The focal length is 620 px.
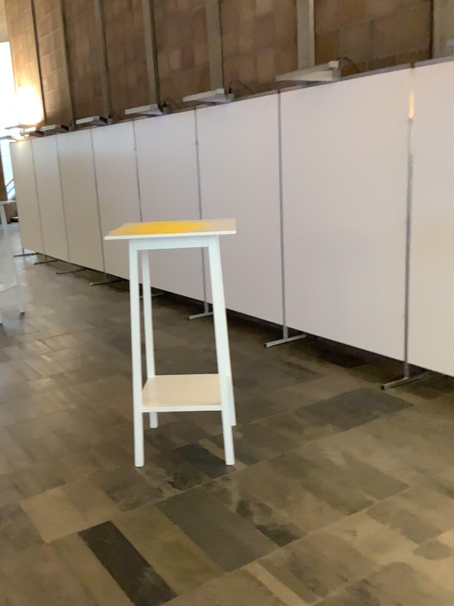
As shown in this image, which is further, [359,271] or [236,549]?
[359,271]

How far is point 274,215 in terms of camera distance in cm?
488

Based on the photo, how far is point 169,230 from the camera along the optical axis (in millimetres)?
3027

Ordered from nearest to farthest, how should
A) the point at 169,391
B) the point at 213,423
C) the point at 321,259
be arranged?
the point at 169,391, the point at 213,423, the point at 321,259

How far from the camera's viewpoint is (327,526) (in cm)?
254

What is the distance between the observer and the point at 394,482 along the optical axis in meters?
2.86

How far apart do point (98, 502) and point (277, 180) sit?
2.88 metres

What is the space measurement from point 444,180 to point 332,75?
1.29m

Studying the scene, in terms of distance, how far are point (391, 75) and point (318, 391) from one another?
199cm

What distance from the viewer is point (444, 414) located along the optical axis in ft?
11.6

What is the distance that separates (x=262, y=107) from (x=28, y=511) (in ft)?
11.0

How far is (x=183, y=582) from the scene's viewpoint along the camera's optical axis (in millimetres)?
2244

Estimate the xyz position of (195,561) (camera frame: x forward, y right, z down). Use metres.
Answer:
(2.36, -0.12, 0.98)

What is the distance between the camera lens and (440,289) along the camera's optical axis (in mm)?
3746

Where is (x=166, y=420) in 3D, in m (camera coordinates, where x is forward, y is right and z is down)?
(3.64, -0.36, 0.69)

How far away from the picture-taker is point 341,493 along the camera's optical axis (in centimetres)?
278

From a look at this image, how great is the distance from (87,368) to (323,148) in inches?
91.8

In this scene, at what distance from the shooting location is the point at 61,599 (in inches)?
85.8

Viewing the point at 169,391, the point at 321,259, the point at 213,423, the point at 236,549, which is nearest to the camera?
the point at 236,549

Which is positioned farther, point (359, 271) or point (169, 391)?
point (359, 271)

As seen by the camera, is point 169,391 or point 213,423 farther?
point 213,423

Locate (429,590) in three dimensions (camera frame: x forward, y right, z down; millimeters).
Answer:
(2145, 696, 989)

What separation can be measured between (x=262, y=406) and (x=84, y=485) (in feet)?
4.18
